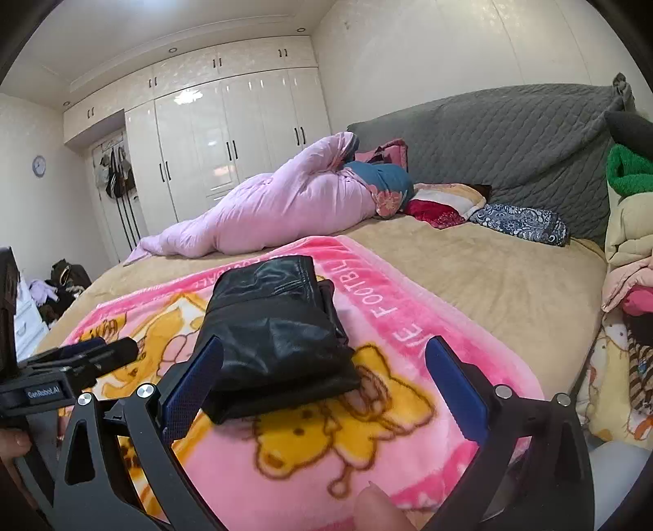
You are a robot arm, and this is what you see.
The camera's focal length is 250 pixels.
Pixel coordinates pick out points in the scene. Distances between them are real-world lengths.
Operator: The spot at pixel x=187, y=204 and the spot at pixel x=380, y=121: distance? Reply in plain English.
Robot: Approximately 216 centimetres.
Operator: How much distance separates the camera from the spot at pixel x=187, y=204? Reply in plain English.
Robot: Around 245 centimetres.
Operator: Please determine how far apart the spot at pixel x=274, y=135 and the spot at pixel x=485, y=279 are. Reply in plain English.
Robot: Around 276 centimetres, point to point.
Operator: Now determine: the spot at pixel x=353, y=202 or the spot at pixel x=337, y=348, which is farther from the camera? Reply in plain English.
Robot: The spot at pixel x=353, y=202 is the farther one.
